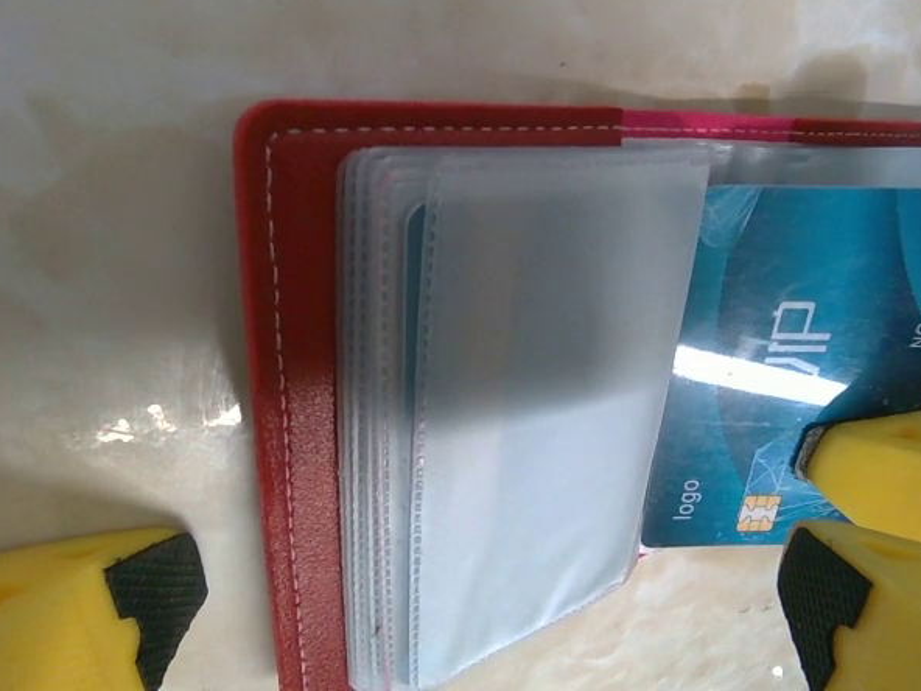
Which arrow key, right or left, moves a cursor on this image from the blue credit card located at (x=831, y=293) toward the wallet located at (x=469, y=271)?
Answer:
left
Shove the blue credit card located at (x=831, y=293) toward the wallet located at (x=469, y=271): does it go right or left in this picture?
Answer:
left
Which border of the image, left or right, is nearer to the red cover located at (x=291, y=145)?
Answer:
left
